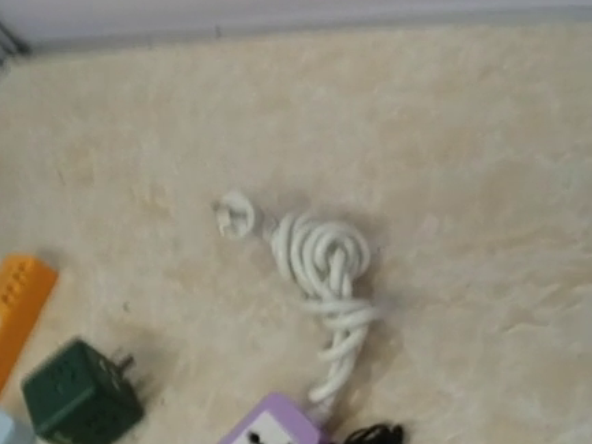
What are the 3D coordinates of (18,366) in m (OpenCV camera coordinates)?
(-0.236, 0.122, 0.564)

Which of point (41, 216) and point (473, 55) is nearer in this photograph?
point (473, 55)

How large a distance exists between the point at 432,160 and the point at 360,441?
215mm

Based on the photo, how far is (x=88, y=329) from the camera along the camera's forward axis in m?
0.552

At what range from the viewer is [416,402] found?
397 millimetres

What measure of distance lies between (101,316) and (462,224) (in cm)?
29.6

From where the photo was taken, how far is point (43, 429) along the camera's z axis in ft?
1.422

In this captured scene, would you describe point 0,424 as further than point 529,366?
Yes

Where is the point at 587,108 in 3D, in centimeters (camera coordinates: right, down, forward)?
(20.4, -8.1, 46.4)

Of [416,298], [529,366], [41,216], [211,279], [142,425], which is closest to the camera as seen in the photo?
[529,366]

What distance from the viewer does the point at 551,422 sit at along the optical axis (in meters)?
0.354

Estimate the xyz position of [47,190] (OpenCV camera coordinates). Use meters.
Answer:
(-0.257, -0.033, 0.701)

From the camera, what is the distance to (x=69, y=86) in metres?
0.816

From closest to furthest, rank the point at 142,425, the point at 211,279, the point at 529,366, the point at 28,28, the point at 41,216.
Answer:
the point at 529,366
the point at 142,425
the point at 211,279
the point at 41,216
the point at 28,28

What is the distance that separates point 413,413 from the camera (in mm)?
393

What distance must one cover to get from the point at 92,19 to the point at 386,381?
25.73 inches

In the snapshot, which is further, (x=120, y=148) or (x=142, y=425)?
(x=120, y=148)

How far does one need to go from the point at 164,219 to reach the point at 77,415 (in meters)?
0.202

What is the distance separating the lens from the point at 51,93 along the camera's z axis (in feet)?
2.711

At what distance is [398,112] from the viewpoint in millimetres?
543

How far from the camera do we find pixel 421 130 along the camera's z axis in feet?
1.707

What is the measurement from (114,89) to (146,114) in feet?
0.285

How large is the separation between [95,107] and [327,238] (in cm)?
42.3
